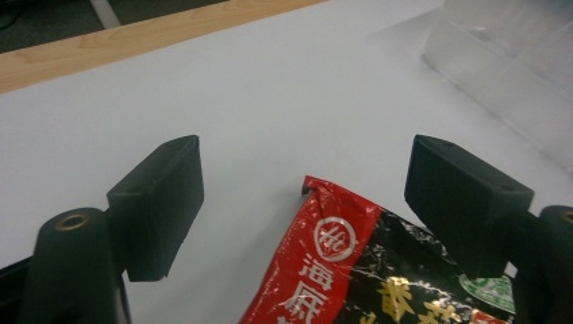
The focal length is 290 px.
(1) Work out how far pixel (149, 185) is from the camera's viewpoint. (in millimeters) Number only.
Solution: 72
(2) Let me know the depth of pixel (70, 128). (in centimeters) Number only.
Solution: 21.4
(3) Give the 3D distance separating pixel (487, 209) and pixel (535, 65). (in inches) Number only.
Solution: 15.4
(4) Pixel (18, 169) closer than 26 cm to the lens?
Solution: yep
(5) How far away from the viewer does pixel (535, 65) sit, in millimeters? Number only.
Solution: 347
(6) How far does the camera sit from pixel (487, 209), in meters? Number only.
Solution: 0.072
